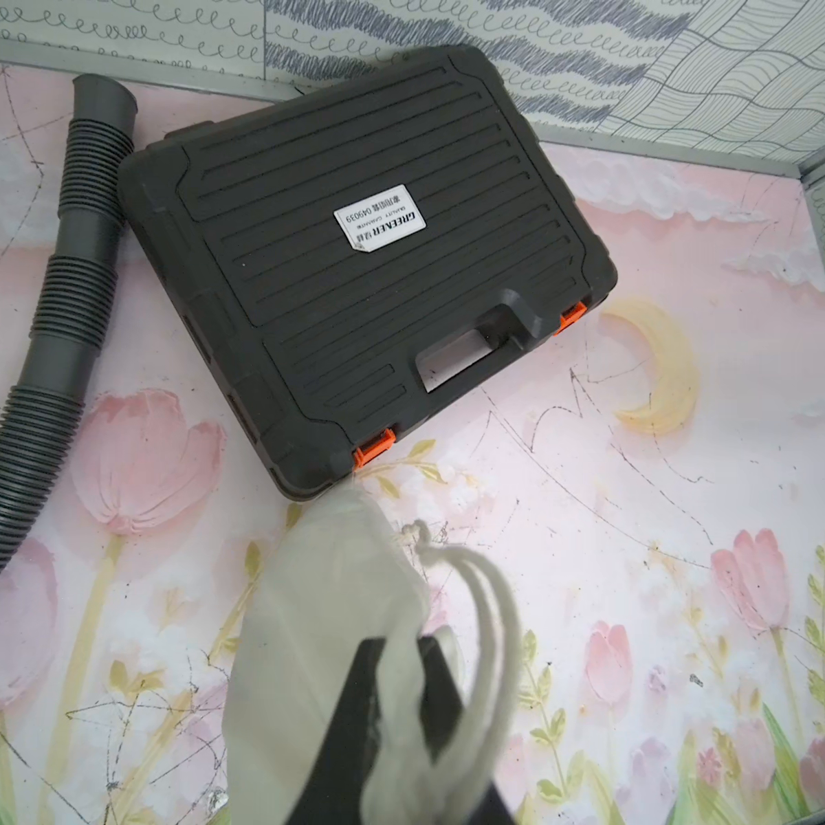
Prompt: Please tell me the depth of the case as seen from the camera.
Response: 34.9 centimeters.

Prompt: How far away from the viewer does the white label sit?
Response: 38.6 centimeters.

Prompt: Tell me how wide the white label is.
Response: 4.1 centimeters.

